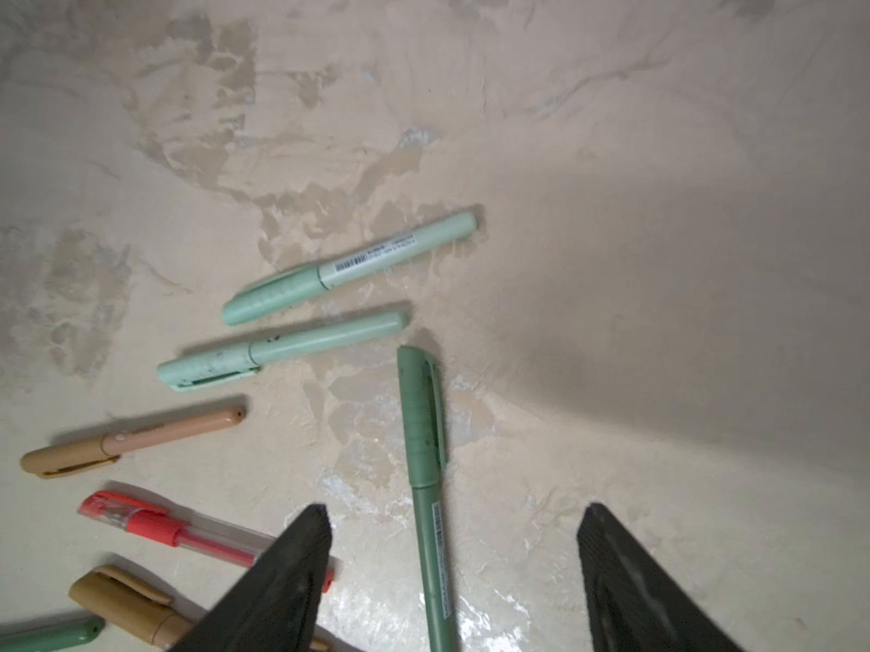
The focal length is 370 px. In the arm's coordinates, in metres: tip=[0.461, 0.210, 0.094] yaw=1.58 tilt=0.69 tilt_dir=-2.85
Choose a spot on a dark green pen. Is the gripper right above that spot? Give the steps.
Dark green pen: pixel (424, 508)
Spot straight below the gripper: (488, 473)
Offset right in the image ≈ -0.026 m
Offset up in the image ≈ -0.013 m
Image right, in the arm's axes = (cos(yaw), sin(yaw)) = (cos(1.58), sin(1.58)) = (-0.009, 1.000)
Image up, in the arm's axes = (-sin(yaw), cos(yaw)) = (-1.000, -0.009)
Move = offset right × image right + offset up × image up = -0.026 × (-0.009, 1.000) + (-0.013) × (-1.000, -0.009) = (0.013, -0.026) m
Goal = tip + move = (0.461, 0.210) + (0.013, -0.026) = (0.474, 0.184) m
Distance to move = √(0.013² + (-0.026)²) = 0.029 m
Lined up (within 0.02 m)? 0.029 ≥ 0.02, so no
